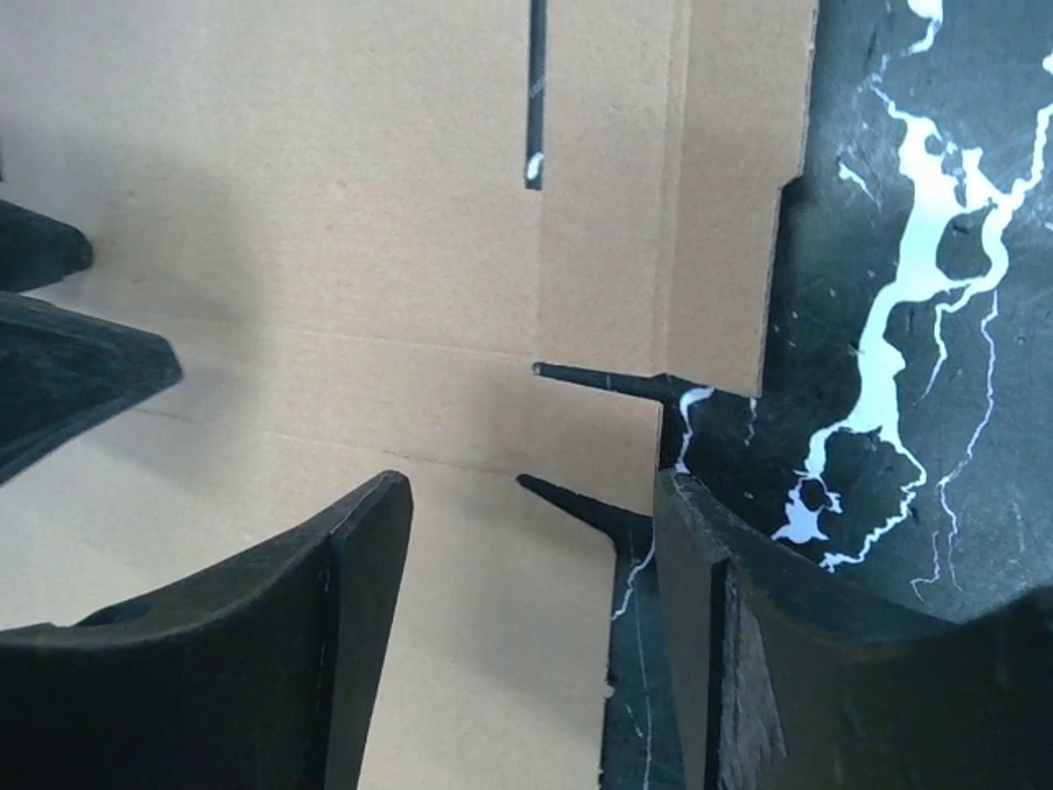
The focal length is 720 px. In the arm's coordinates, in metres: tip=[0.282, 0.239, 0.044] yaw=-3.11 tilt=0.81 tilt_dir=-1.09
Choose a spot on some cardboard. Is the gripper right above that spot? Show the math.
Cardboard: pixel (326, 247)
Where the gripper would land: (578, 456)
Gap right in the picture: about -0.072 m
Gap up in the picture: about 0.051 m
Picture right, in the arm's axes = (cos(yaw), sin(yaw)) = (cos(-3.11), sin(-3.11)) = (-1.000, -0.032)
Picture up, in the arm's axes = (-sin(yaw), cos(yaw)) = (0.032, -1.000)
Move = gap right * picture right + gap up * picture up = -0.072 * (-1.000, -0.032) + 0.051 * (0.032, -1.000) = (0.074, -0.049) m
Goal = tip + move = (0.282, 0.239) + (0.074, -0.049) = (0.356, 0.190) m
Length of the move = sqrt(0.074^2 + (-0.049)^2) = 0.089 m
Lined up (within 0.02 m)? 0.089 >= 0.02, so no
